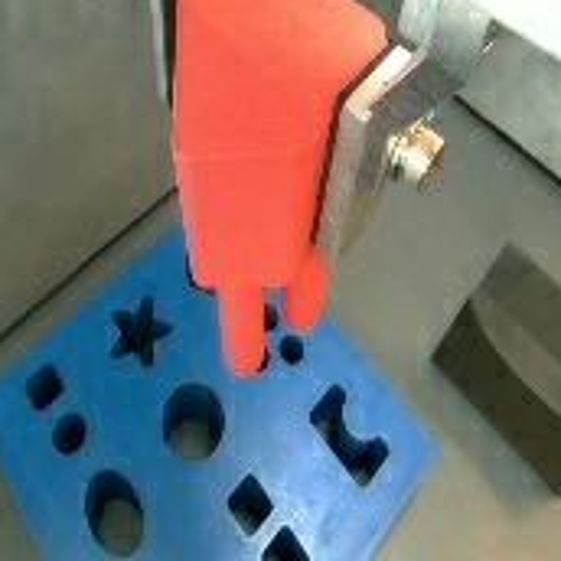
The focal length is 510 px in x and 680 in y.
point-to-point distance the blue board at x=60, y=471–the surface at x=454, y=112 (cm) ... 50
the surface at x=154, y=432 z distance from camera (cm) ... 33
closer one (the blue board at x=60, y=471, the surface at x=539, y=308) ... blue board at x=60, y=471
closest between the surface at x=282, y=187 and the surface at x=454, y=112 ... surface at x=282, y=187
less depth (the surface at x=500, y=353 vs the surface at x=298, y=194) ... surface at x=298, y=194
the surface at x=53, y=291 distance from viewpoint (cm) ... 42
